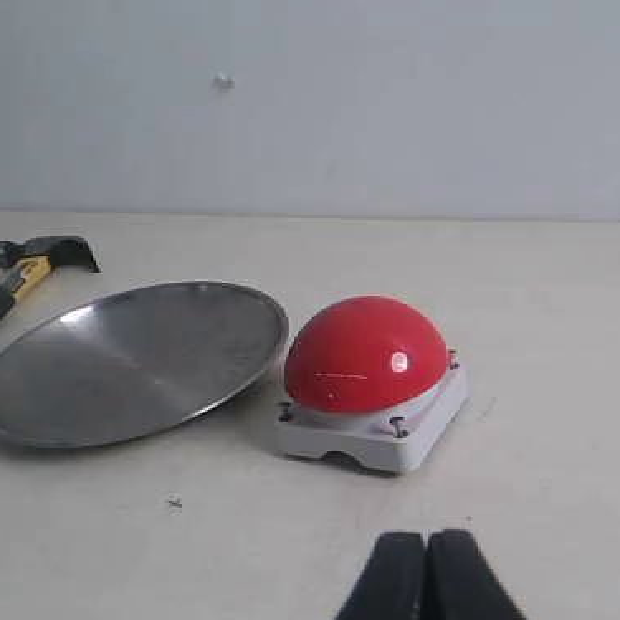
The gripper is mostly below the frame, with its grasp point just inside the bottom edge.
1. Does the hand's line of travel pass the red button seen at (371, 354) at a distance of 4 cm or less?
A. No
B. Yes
A
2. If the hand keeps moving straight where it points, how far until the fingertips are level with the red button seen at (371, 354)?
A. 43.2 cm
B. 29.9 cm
B
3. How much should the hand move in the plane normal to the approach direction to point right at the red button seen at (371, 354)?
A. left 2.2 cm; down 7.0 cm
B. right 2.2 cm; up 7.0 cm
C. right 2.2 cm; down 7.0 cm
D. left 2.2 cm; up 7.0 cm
A
